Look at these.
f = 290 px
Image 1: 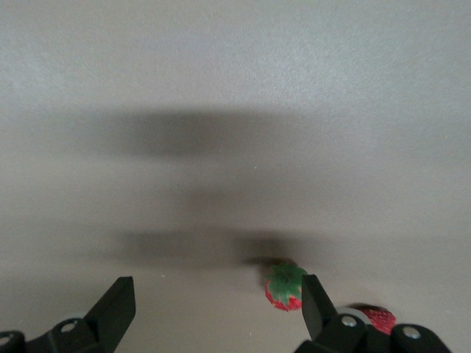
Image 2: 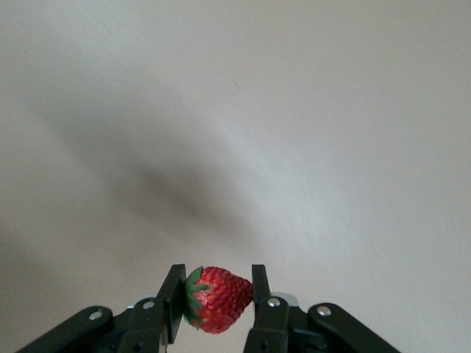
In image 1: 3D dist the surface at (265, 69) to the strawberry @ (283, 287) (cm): 14
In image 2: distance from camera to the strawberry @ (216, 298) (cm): 14
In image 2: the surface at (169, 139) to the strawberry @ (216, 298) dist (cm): 16
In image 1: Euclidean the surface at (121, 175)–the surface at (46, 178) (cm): 5
